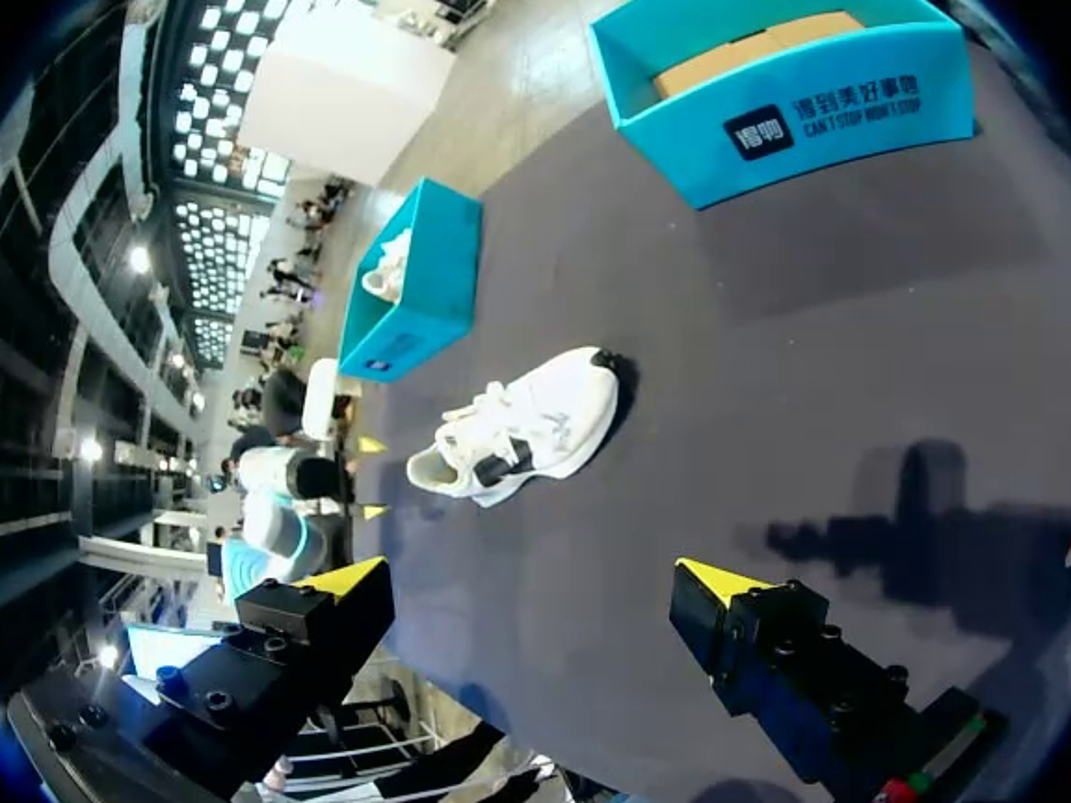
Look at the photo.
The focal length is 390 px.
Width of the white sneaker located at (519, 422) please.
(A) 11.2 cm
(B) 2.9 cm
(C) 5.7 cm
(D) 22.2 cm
(A)
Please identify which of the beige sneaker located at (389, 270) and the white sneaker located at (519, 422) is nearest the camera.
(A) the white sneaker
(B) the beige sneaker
(A)
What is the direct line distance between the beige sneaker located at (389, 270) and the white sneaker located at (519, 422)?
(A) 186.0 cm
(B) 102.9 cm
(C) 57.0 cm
(C)
